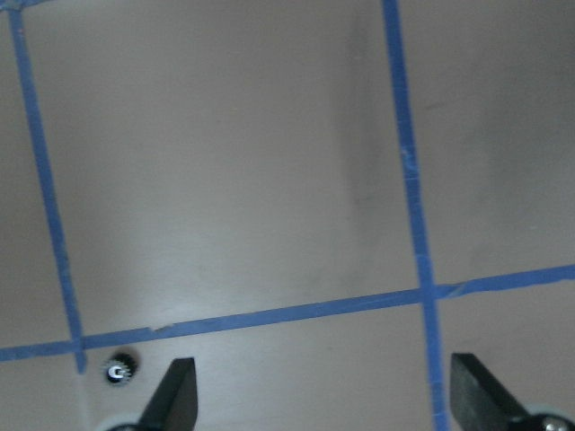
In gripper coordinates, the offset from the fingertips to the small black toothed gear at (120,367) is 0.133m left, 0.066m down and 0.131m forward.
